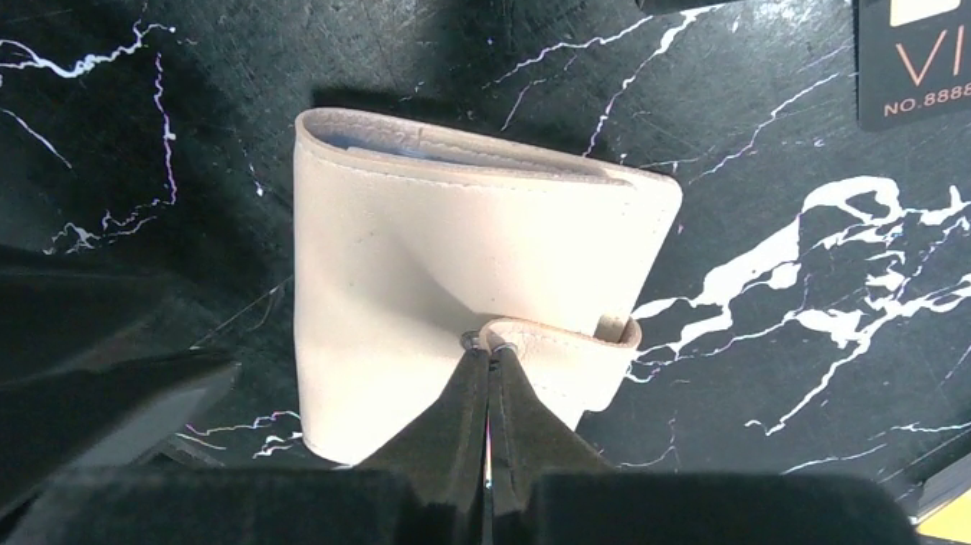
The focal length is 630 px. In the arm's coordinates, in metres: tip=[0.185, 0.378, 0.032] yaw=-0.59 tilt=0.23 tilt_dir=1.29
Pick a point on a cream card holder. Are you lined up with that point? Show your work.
Cream card holder: pixel (479, 235)
Going straight down, the gripper lands at: (492, 307)
Offset right in the image: about -0.002 m
Offset up in the image: about 0.031 m
Image right, in the arm's axes = (cos(yaw), sin(yaw)) = (cos(-0.59), sin(-0.59)) = (0.831, -0.556)
Image up, in the arm's axes = (-sin(yaw), cos(yaw)) = (0.556, 0.831)
Move = offset right * image right + offset up * image up = -0.002 * (0.831, -0.556) + 0.031 * (0.556, 0.831) = (0.016, 0.027) m
Goal = tip + move = (0.185, 0.378) + (0.016, 0.027) = (0.201, 0.405) m
Distance to move = sqrt(0.016^2 + 0.027^2) = 0.031 m
Lined up (within 0.02 m)? 0.031 >= 0.02, so no
